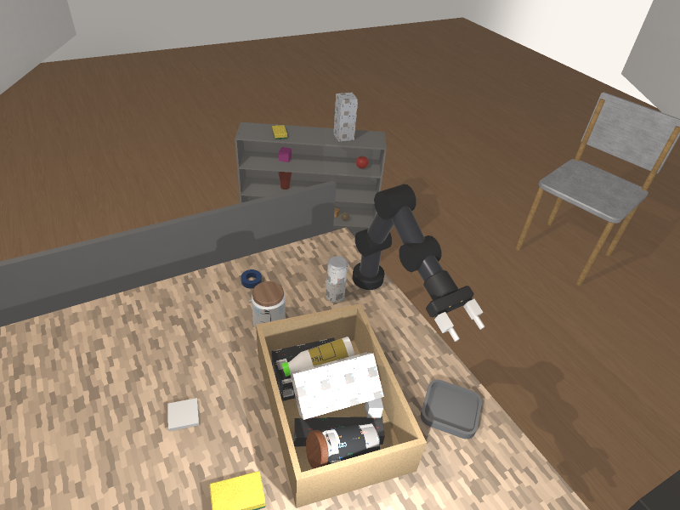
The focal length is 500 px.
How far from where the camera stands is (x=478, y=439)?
3.652ft

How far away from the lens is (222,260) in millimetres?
1626

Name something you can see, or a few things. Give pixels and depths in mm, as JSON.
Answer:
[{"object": "jar", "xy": [268, 303], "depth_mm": 1224}, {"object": "tile", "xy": [183, 414], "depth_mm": 1103}, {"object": "tray", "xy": [451, 409], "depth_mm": 1164}, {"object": "bottle", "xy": [320, 355], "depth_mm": 1106}]

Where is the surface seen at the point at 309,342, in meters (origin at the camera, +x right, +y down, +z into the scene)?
(-0.076, 0.219, 1.254)

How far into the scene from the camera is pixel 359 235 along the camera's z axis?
1.354 metres

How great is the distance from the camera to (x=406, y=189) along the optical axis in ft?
3.975

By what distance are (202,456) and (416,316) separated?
650 mm

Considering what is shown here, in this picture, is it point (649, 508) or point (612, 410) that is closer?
point (649, 508)

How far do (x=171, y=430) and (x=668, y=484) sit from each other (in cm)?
146.1

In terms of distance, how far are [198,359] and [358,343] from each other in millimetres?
397

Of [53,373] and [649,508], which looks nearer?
[53,373]

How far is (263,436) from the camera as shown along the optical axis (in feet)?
3.564

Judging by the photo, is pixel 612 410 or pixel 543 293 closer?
pixel 612 410

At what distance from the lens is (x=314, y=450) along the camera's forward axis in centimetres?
95.8

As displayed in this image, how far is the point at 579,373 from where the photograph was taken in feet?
7.470

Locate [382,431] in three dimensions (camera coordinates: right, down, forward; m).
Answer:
(0.092, 0.377, 1.069)

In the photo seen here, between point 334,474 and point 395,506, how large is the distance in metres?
0.162

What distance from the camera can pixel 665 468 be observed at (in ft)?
6.418
